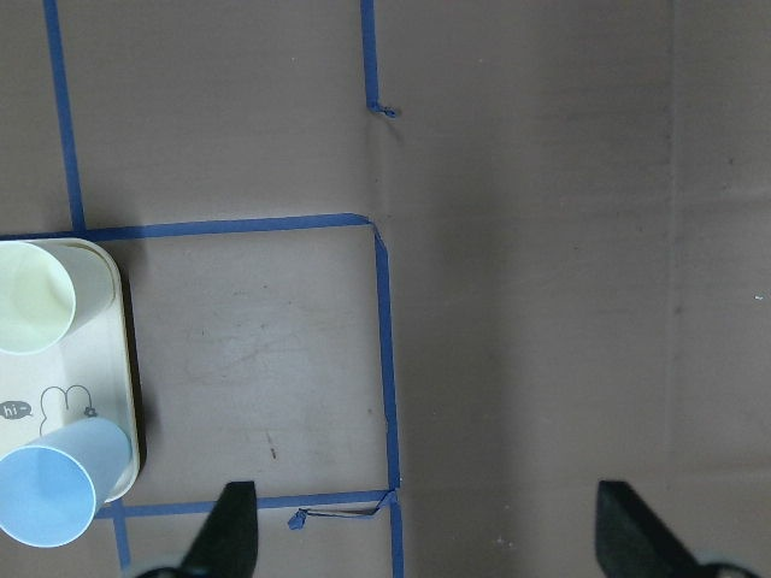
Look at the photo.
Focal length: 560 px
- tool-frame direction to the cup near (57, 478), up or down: Down.
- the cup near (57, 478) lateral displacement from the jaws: Left by 28 cm.
